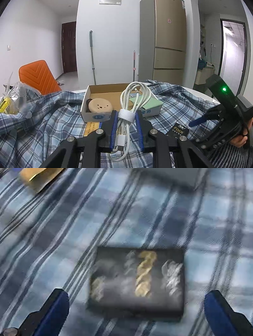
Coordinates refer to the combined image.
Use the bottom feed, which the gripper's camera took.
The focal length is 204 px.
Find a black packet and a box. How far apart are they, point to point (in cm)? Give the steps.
Black packet: pixel (138, 281), depth ~ 12.8 cm
Box: pixel (188, 172), depth ~ 16.8 cm
Gap in the image plane ~ 9.6 cm
Depth gap = 16.8 - 12.8 = 4.0 cm
Straight-line distance = sqrt(gap in the image plane**2 + depth gap**2) = sqrt(9.6**2 + 4.0**2) = 10.4 cm
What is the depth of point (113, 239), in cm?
16.6
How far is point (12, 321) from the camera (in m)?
0.138
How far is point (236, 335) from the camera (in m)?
0.071
